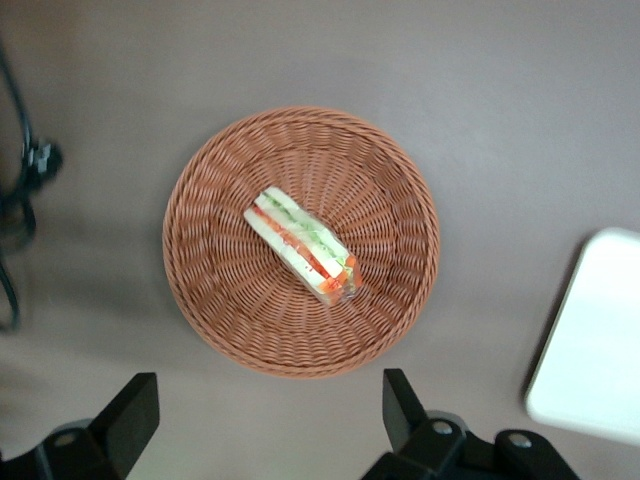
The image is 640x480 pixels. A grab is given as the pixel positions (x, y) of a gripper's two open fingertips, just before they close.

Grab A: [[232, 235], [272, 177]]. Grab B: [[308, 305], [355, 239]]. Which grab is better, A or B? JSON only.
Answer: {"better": "B", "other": "slips"}

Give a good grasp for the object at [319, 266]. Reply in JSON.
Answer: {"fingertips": [[290, 282], [353, 236]]}

